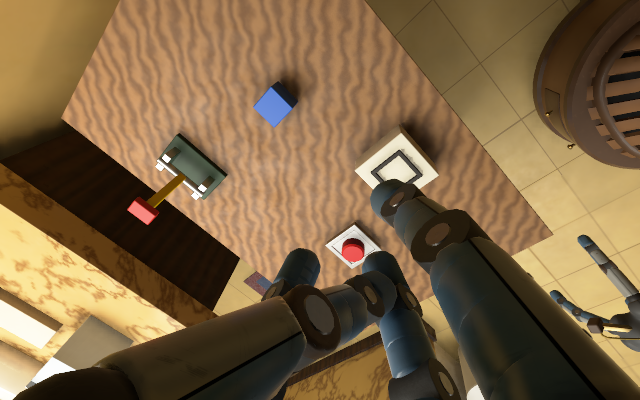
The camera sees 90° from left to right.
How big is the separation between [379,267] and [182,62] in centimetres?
58.5

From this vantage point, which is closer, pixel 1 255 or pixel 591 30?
pixel 1 255

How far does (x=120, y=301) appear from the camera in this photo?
2.589ft

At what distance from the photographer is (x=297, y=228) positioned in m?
0.752

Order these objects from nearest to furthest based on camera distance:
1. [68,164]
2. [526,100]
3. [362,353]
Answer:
[68,164] → [526,100] → [362,353]

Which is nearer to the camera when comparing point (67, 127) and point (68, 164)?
point (68, 164)

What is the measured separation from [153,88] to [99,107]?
5.46 inches

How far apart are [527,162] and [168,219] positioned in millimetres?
1463

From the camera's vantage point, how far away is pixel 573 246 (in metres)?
1.580

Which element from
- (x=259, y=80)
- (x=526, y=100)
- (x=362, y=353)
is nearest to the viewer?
(x=259, y=80)

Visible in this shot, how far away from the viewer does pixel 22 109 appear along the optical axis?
0.759m

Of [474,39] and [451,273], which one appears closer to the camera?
[451,273]

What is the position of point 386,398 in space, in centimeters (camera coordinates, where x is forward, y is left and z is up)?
(172.3, -35.9, -107.2)

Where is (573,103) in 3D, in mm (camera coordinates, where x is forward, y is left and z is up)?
(1009, -802, 305)

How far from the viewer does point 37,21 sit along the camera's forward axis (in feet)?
1.976

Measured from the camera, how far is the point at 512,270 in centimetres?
7.3

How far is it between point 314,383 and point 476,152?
215.8cm

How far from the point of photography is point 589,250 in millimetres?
625

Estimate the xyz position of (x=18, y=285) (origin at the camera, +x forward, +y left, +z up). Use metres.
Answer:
(0.812, 0.768, -0.218)

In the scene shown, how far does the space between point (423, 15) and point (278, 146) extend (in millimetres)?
907

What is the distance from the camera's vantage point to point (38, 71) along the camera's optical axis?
0.706m

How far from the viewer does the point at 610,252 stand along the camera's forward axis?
1.570m

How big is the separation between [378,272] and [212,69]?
1.848ft
